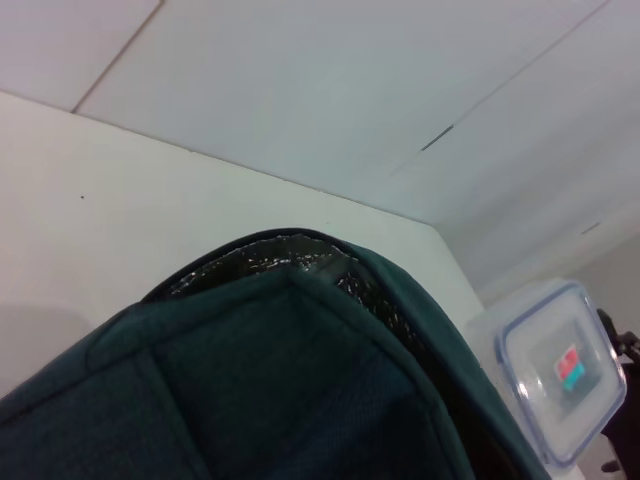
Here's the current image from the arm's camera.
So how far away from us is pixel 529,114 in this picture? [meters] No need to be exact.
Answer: Roughly 0.71 m.
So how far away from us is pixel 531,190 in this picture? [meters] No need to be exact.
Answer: Roughly 0.94 m.
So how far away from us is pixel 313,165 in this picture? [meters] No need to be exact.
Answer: Roughly 0.62 m.
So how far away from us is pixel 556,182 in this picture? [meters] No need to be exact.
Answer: Roughly 0.96 m.
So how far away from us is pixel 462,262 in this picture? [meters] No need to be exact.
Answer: Roughly 1.13 m.
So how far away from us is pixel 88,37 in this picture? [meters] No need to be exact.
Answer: Roughly 0.39 m.
